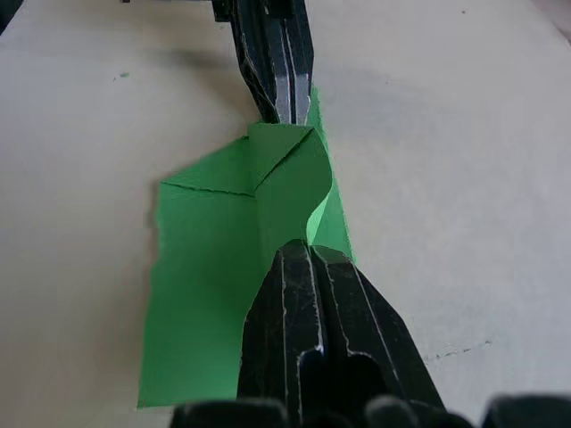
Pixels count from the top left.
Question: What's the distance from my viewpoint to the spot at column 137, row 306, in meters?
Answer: About 0.106 meters.

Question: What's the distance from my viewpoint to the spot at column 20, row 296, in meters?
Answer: About 0.098 meters.

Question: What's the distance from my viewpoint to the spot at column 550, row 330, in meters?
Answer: About 0.137 meters.

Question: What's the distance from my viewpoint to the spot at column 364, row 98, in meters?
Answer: About 0.192 meters.

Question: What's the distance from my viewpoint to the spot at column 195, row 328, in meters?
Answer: About 0.106 meters.

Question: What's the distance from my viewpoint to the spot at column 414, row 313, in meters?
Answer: About 0.127 meters.

